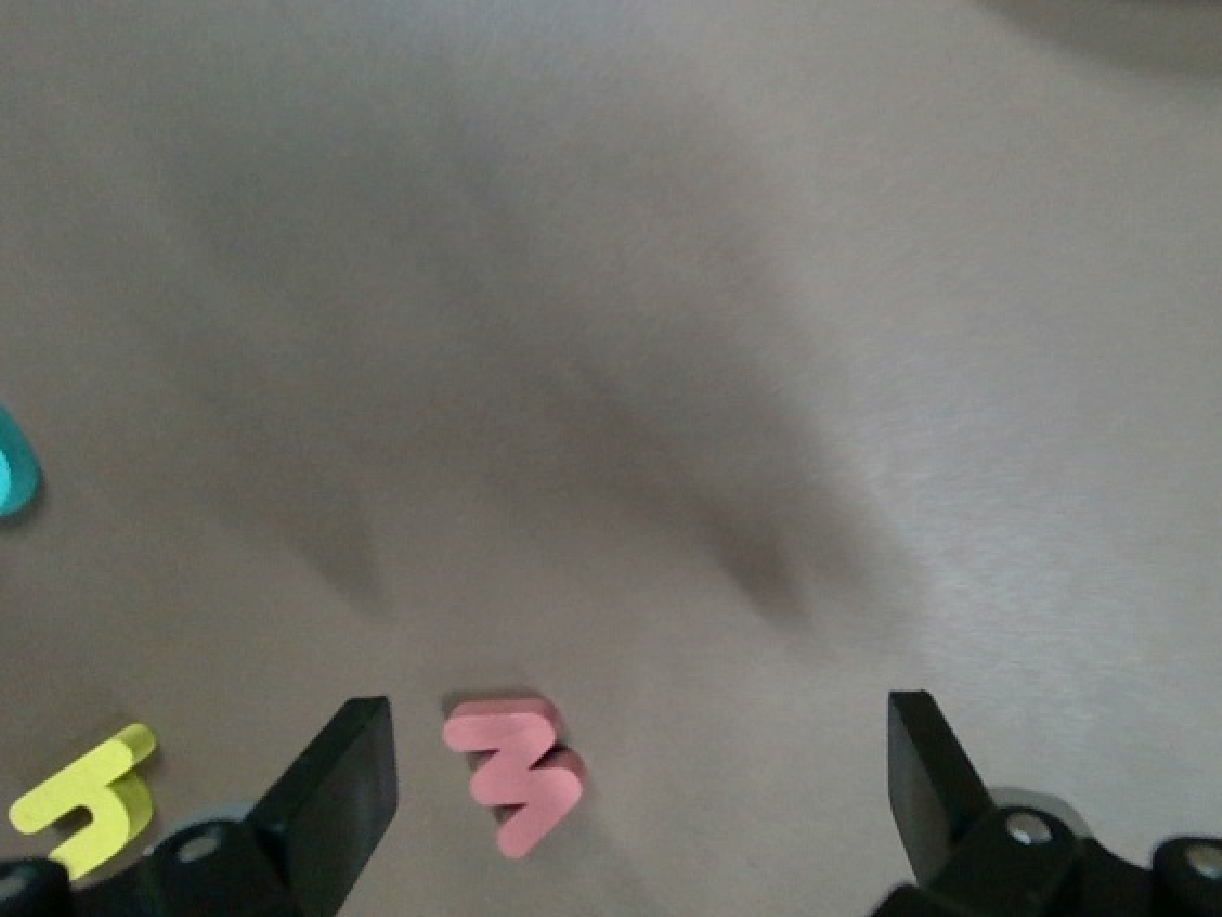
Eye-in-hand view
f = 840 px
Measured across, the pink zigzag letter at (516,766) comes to 22 millimetres.
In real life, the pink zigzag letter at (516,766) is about 32 millimetres long.
